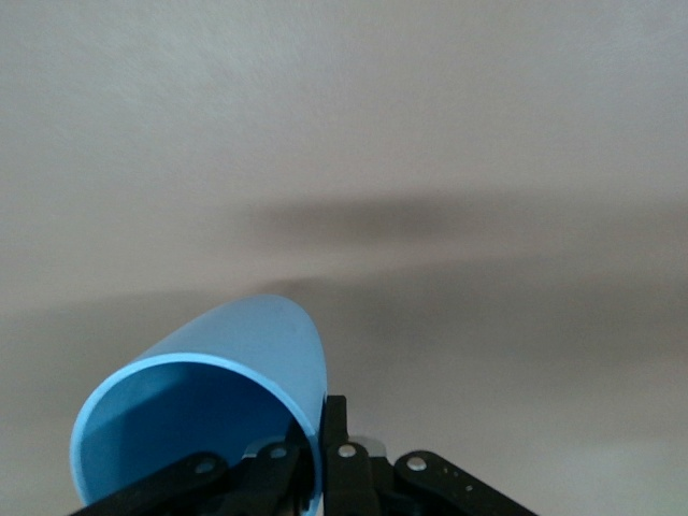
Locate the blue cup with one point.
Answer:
(205, 392)

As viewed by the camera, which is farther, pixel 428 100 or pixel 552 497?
pixel 552 497

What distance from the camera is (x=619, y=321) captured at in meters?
0.320

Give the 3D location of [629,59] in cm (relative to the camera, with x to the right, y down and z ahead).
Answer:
(17.6, -12.7, 25.7)

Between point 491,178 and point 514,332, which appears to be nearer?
point 491,178

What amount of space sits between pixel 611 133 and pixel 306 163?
0.200 meters

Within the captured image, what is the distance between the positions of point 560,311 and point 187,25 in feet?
1.018

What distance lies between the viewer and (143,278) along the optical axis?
26.9 cm

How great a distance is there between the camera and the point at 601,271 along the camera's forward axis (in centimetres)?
30.4

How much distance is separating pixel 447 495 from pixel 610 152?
0.267m

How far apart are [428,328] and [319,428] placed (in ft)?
0.592

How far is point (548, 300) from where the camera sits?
12.08 inches

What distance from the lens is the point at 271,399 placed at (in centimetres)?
23.1

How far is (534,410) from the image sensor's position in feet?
1.110

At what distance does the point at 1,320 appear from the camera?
267 mm

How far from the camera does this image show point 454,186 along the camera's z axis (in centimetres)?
27.1

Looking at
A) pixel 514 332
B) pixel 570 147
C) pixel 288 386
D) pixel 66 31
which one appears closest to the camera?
pixel 288 386

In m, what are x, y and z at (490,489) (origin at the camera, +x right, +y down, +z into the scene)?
(0.035, 0.055, 0.100)
